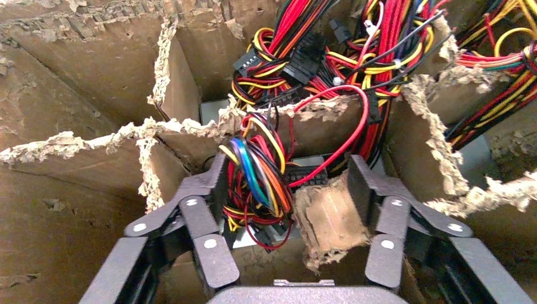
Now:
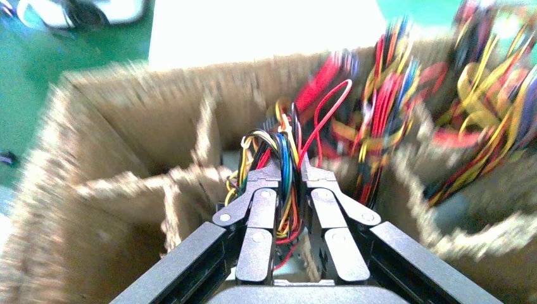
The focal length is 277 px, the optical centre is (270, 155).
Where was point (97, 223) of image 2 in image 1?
[46, 191]
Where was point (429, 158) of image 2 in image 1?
[453, 86]
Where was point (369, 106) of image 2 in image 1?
[374, 21]
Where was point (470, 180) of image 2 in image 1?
[502, 113]
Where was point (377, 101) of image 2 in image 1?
[386, 7]
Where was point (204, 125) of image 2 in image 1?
[162, 62]
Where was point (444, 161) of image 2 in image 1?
[474, 88]
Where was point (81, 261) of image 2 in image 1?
[25, 237]
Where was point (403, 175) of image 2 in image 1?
[419, 109]
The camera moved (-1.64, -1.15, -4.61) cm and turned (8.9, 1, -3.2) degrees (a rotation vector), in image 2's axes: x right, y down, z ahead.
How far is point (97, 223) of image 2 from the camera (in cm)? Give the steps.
In image 1: (46, 191)
Lens distortion: small
Corrected for the turn = (46, 191) rotated by (-8.9, -1, 3.2) degrees = (28, 223)
Disparity in x = 28 − 97 = -69 px
Pixels from centre = 28 − 270 = -242 px
Depth = (focal length × move right − pixels from centre × move ahead) ÷ disparity = (277 × (-1.64) − (-242) × (-4.61)) ÷ (-69) = (-454.28 − 1115.62) ÷ (-69) = -1569.9 ÷ (-69) = 22.8 cm
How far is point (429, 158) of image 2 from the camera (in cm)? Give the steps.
In image 1: (453, 86)
Lens distortion: small
Corrected for the turn = (453, 86) rotated by (-8.9, -1, 3.2) degrees = (444, 141)
Disparity in y = 141 − 158 = -17 px
Pixels from centre = 141 − 155 = -14 px
Depth = (focal length × move down − pixels from centre × move ahead) ÷ disparity = (277 × (-1.15) − (-14) × (-4.61)) ÷ (-17) = (-318.55 − 64.54) ÷ (-17) = -383.09 ÷ (-17) = 22.5 cm
